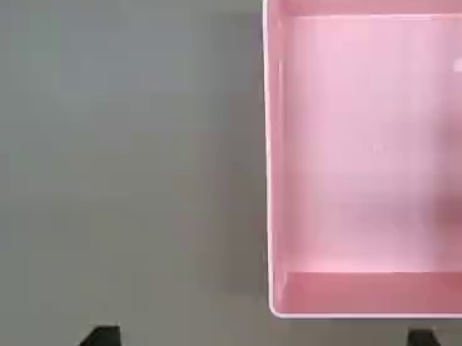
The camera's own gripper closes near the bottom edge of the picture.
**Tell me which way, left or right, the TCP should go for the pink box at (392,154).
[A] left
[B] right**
B

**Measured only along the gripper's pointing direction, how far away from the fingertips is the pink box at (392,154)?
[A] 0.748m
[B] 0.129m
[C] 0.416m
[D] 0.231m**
C

